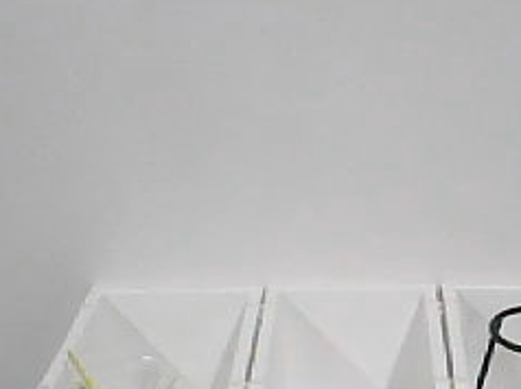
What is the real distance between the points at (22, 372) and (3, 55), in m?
0.296
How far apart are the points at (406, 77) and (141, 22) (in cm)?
22.1
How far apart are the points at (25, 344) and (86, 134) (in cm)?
21.4
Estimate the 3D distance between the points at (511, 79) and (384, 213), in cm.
16.1
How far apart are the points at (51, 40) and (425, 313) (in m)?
0.392
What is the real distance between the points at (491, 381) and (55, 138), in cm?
44.1
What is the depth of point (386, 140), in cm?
92.5
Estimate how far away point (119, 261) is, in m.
0.957
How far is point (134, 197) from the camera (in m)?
0.936
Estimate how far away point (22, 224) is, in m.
0.948
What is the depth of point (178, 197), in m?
0.937
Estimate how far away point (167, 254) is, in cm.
96.1
